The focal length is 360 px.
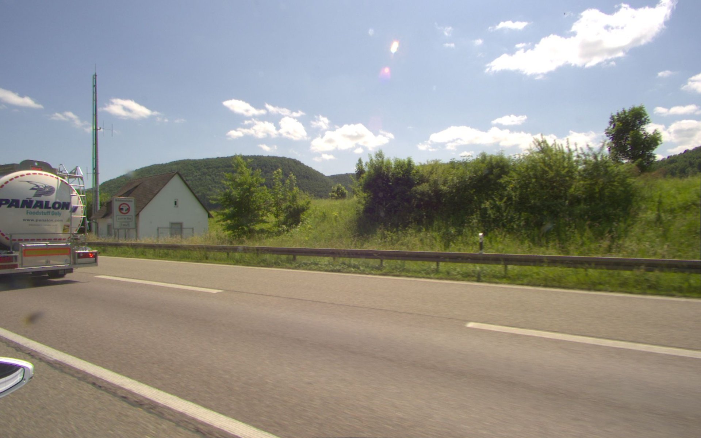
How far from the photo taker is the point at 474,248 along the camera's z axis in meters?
13.9

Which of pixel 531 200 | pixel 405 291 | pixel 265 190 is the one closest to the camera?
pixel 405 291

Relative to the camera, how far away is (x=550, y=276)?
9468 millimetres

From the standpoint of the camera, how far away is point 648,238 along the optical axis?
1148 centimetres

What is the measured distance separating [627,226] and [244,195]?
19.9 m

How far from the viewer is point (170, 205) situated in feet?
113

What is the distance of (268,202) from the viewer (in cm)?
2451

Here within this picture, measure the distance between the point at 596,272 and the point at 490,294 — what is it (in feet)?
10.5

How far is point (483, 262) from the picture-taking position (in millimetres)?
10603

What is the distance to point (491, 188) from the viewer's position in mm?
16113

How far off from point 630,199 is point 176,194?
34828 mm

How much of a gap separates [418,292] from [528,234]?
7468 millimetres

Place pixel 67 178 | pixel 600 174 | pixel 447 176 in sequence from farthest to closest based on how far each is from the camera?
pixel 447 176, pixel 600 174, pixel 67 178

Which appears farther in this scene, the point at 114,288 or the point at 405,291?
the point at 114,288

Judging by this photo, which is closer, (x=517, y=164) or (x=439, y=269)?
(x=439, y=269)

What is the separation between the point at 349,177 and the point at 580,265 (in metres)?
26.4

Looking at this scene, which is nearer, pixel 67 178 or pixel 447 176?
pixel 67 178

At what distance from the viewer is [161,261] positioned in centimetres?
1682

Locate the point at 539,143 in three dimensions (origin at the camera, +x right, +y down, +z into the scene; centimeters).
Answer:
(782, -328, 1484)

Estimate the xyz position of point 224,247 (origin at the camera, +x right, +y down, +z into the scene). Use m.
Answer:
(-5.87, 0.96, 16.61)

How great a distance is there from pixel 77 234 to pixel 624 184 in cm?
1866

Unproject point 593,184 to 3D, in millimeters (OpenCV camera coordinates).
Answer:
(9639, -1559, 14232)

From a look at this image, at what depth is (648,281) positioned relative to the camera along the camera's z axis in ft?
28.0
